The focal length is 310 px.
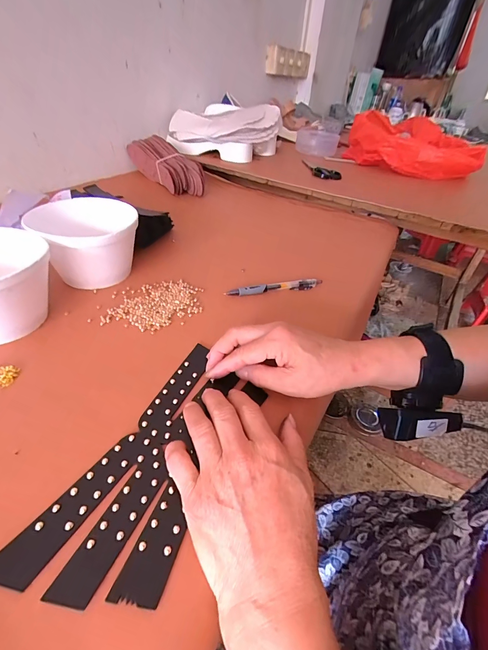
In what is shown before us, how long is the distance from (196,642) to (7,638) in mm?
95

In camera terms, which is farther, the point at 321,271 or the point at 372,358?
the point at 321,271

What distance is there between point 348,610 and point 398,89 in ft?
5.37

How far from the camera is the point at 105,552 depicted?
0.609ft

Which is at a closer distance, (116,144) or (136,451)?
(136,451)

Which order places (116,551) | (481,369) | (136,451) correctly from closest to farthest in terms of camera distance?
(116,551)
(136,451)
(481,369)

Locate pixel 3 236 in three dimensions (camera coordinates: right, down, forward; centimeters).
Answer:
(-25.9, -9.5, 33.3)

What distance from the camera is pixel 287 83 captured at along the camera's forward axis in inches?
38.85

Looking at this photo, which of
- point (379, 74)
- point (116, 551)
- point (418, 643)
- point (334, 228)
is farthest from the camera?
point (379, 74)

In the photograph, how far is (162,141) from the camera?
69.8 cm

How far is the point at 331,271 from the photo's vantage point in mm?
741

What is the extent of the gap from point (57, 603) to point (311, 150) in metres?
1.02

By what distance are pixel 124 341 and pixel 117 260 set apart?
0.392 ft

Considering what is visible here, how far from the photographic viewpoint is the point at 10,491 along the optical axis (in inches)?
8.35

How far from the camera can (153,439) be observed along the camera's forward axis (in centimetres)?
24.6

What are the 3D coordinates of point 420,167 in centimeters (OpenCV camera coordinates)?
(40.8, -36.4, 71.6)

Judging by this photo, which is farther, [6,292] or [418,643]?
[6,292]

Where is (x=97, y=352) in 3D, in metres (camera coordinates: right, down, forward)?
(-0.150, 0.028, 0.317)

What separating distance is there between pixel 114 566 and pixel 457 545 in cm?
20.0

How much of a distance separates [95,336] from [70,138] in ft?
1.86

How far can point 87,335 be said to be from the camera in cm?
33.5

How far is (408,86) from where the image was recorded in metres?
1.27

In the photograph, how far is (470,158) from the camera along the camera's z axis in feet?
2.38
